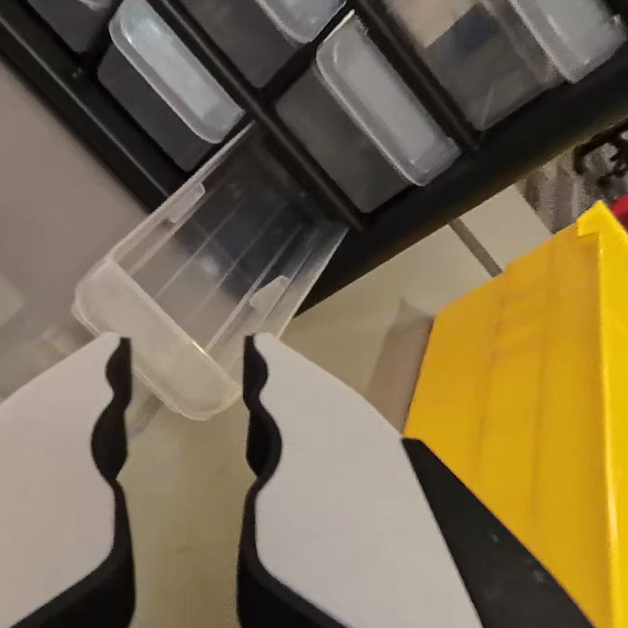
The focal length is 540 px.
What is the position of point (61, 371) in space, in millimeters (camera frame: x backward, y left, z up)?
(-100, 51, -11)

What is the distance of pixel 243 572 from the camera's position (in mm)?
70

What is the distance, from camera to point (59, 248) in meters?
0.19

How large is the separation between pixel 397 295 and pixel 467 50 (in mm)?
193

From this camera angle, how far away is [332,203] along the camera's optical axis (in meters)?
0.22

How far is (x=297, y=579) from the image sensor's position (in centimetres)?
6.7

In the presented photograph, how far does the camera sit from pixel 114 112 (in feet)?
0.72

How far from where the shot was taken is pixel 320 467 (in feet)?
0.29

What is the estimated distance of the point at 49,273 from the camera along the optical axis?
18.6cm

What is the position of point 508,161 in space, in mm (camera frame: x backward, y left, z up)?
(-186, -54, 43)

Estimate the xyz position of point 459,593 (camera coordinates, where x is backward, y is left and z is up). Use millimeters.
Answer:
(-70, -17, -35)

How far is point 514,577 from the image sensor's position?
0.243 feet

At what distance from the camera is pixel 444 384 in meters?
0.31
